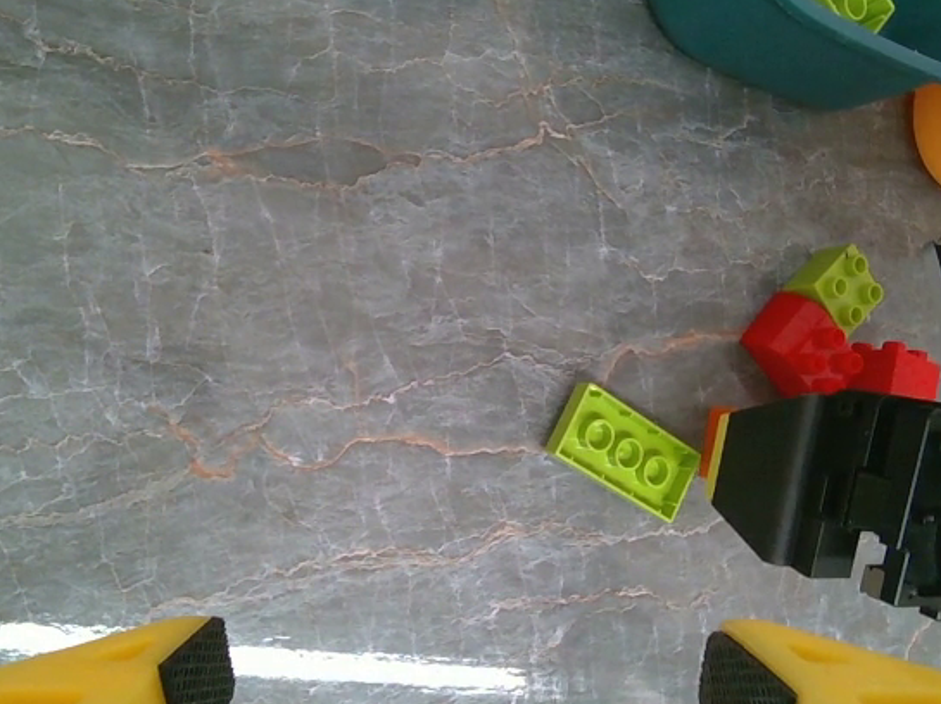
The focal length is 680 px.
Question: What is the forward (approach-axis) distance from the jaw tips to the green brick seen at (x=601, y=437)? Measure in centimeters.
Answer: ~17.0cm

Question: Checking alignment with the green brick seen at (x=601, y=437): does the arm go left or right?
Answer: Right

